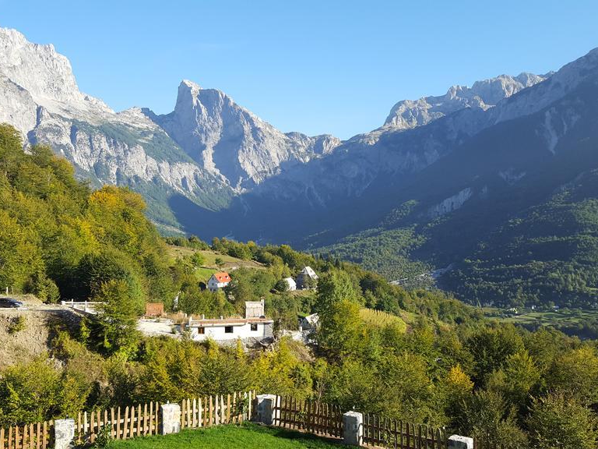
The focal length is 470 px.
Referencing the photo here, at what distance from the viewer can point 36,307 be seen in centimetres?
3962

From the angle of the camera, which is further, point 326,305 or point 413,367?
point 326,305

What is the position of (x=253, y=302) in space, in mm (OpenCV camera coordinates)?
(-7482, 12779, 77752)

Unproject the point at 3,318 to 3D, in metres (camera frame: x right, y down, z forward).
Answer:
(-21.69, 6.90, 34.81)

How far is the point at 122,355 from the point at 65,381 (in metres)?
11.2

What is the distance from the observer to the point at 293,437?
778 inches

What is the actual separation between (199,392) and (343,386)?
11.8 metres

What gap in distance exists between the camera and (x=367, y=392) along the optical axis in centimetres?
2767

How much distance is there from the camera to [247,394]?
22442 millimetres

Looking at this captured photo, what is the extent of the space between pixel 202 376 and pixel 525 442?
18541mm

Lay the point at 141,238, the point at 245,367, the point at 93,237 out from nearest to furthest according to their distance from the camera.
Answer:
the point at 245,367
the point at 93,237
the point at 141,238

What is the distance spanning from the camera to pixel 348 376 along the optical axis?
116 feet

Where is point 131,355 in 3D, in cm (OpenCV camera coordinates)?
(-1370, 1073, 3865)

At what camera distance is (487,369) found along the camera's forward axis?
186 ft

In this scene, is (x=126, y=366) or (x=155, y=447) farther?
(x=126, y=366)

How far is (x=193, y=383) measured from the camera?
26205mm

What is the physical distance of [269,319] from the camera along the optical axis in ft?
190

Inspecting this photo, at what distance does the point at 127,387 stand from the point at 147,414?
9.66m

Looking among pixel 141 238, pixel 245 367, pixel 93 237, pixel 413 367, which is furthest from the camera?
pixel 141 238

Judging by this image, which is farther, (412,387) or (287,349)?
(287,349)

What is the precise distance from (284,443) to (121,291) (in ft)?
80.9

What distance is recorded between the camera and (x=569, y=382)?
44.5m

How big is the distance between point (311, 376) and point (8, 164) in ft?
174
